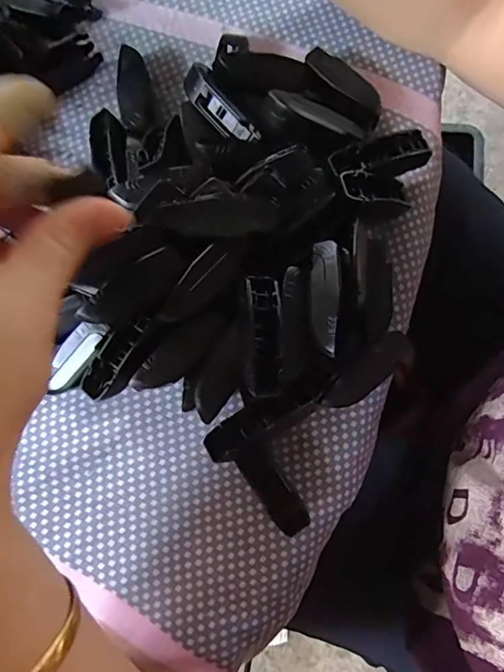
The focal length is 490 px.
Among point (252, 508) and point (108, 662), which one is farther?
point (252, 508)

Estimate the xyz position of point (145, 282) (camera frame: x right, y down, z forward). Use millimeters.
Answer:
(-49, -25, 228)

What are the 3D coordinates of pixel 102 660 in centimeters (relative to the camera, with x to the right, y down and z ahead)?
(-6.3, 13.7, 20.6)

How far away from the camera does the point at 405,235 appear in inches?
10.77

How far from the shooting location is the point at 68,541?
24.7 cm

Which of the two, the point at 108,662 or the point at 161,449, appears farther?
the point at 161,449

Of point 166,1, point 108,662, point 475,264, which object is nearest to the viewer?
point 108,662

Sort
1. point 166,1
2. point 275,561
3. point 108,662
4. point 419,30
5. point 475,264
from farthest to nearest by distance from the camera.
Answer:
point 475,264 → point 166,1 → point 419,30 → point 275,561 → point 108,662

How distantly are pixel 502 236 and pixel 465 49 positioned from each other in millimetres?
309

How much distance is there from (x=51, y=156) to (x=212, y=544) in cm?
23.9

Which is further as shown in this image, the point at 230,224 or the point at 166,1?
the point at 166,1

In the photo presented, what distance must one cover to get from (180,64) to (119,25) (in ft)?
0.159

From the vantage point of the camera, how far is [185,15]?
30.9cm

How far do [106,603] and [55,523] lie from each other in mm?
47

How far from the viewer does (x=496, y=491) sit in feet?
0.832

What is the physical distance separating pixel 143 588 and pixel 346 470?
0.386 feet

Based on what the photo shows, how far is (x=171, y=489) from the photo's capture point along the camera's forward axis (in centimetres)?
25.2

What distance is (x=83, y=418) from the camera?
0.261 metres

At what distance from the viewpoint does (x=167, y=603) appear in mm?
239

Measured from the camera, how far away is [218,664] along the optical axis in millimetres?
236

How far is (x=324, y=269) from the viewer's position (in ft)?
0.750

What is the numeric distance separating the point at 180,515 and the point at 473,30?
297 mm

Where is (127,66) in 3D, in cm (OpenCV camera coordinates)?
(-7.2, -15.6, 28.6)
